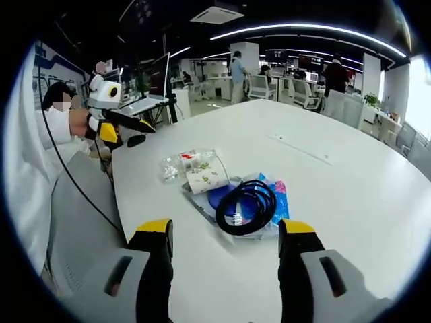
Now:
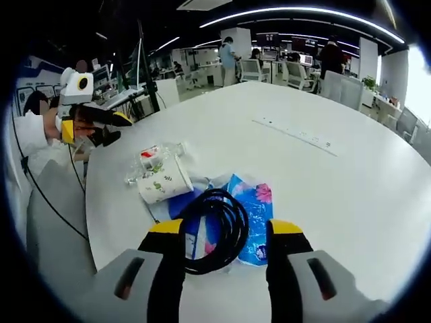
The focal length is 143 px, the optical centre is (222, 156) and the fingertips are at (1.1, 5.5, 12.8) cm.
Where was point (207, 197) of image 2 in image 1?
[244, 187]
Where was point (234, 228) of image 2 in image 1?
[266, 207]
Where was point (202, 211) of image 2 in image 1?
[238, 199]
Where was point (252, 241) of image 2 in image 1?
[277, 216]
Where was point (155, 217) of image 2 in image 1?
[198, 204]
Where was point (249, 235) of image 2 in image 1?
[275, 211]
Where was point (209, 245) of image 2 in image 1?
[245, 220]
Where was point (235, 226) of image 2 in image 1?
[267, 205]
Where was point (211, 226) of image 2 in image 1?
[246, 207]
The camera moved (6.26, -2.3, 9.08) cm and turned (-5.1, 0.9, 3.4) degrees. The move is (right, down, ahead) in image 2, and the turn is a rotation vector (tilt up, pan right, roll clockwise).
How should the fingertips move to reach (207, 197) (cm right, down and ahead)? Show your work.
Match in image 1: (244, 187)
Lens distortion: small
Without the rotation = (244, 187) rotated by (5.1, -0.9, -3.4) degrees = (243, 173)
Disparity in x = 243 − 207 = 36 px
Pixels from centre = 243 − 222 = 21 px
Depth = (focal length × move right − pixels from centre × move ahead) ÷ disparity = (143 × 6.26 − 21 × 9.08) ÷ 36 = (895.18 − 190.68) ÷ 36 = 704.5 ÷ 36 = 19.6 cm
Right of the camera ≈ -2.1 cm
Down from the camera ≈ 5.8 cm
Offset = (right, down, depth) − fingertips = (-2.1, 5.8, 19.6) − (1.1, 5.5, 12.8) = (-3.2, 0.3, 6.8) cm
If I closed now, would that point be between the fingertips? no
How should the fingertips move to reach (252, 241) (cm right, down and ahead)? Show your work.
Match in image 1: (277, 216)
Lens distortion: too large to triangulate
Estimated depth ≈ 14.7 cm
Right of the camera ≈ 3.6 cm
Down from the camera ≈ 10.2 cm
Offset = (right, down, depth) − fingertips = (3.6, 10.2, 14.7) − (1.1, 5.5, 12.8) = (2.5, 4.7, 1.9) cm
If I closed now, would that point be between the fingertips? no
